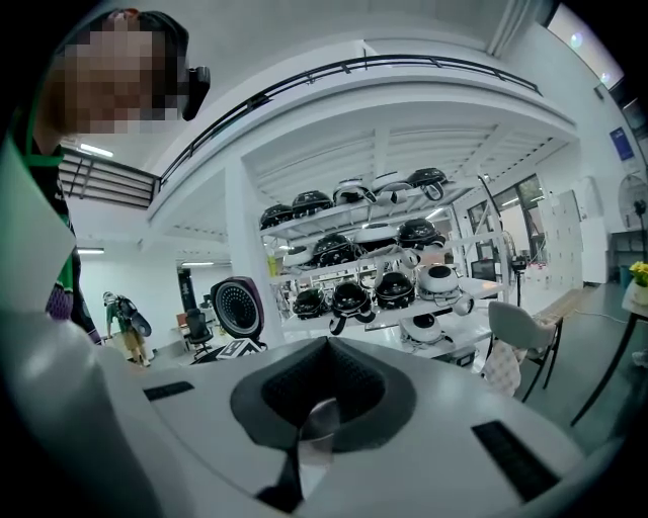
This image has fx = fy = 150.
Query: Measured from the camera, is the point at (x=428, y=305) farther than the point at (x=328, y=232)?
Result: No.
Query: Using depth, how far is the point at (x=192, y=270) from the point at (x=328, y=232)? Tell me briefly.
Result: 6.05 m or so.
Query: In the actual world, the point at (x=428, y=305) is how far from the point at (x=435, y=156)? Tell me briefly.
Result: Estimated: 2.61 m.
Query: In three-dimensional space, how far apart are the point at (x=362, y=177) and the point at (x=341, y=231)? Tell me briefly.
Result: About 1.53 m, straight-line.
